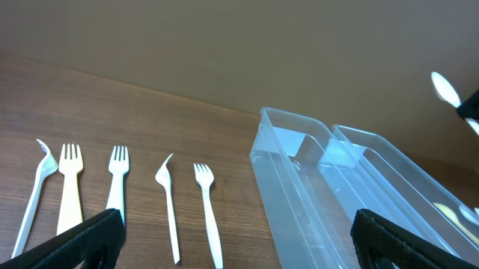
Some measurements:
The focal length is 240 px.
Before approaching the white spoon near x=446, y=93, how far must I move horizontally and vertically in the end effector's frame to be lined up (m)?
Right by 0.296 m and down by 0.025 m.
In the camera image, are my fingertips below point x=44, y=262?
No.
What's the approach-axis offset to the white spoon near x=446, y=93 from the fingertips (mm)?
265 mm.
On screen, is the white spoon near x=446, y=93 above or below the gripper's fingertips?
Above.
